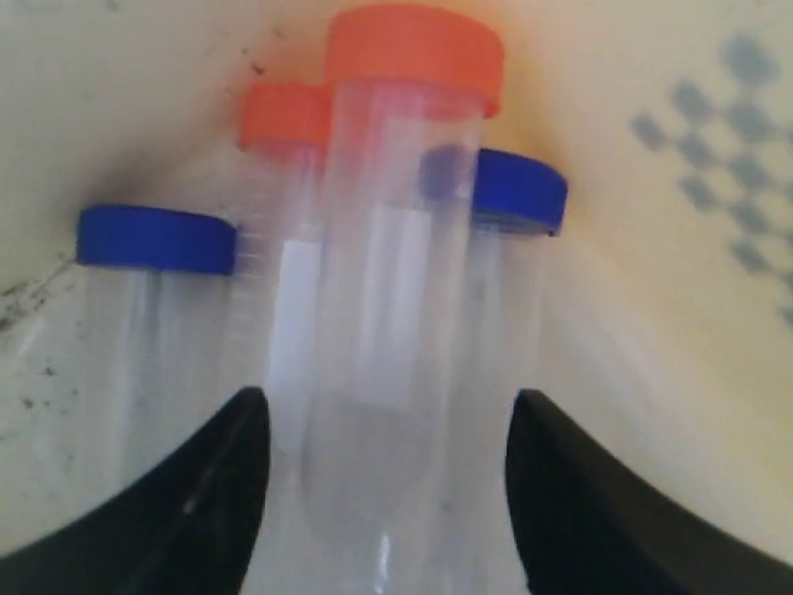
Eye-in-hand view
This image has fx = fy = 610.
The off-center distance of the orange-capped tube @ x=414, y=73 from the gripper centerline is 0.004m right.
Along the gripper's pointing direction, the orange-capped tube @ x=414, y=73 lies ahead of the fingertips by 0.015m.
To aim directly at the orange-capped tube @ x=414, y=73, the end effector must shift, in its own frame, up.
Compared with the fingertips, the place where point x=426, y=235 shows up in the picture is higher.
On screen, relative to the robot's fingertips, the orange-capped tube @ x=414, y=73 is higher.
